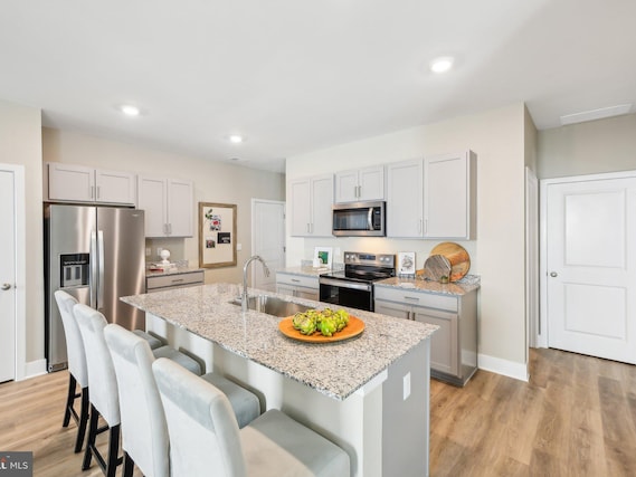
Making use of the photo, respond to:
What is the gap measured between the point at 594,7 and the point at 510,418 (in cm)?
272

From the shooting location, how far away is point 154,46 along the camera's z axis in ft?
6.91

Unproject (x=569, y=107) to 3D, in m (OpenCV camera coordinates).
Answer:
(2.47, -1.28, 3.17)

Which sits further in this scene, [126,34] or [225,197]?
[225,197]

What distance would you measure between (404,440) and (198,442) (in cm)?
100

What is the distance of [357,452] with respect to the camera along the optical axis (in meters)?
1.26

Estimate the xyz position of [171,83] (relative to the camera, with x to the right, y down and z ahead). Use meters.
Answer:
(-1.22, -1.29, 2.62)

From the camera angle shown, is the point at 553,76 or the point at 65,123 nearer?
the point at 553,76

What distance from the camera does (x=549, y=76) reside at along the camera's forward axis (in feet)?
8.38

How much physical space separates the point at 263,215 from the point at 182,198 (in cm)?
179

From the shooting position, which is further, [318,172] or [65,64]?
[318,172]

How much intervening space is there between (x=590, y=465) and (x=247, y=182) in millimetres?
5478

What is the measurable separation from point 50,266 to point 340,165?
354 centimetres

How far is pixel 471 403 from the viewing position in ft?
8.66

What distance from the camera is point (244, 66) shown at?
2380mm

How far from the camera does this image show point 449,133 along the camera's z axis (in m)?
3.51

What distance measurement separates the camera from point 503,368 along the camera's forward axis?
316cm

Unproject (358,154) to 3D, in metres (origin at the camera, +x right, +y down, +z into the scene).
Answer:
(0.54, -1.14, 4.32)

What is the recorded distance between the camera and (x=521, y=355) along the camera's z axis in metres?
3.06

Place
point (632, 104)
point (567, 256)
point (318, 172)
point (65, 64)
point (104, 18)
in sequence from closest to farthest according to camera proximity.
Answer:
point (104, 18), point (65, 64), point (632, 104), point (567, 256), point (318, 172)

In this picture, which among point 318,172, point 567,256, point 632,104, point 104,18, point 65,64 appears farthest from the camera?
point 318,172

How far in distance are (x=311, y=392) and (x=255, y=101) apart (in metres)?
2.60

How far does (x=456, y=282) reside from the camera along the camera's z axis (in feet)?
11.0
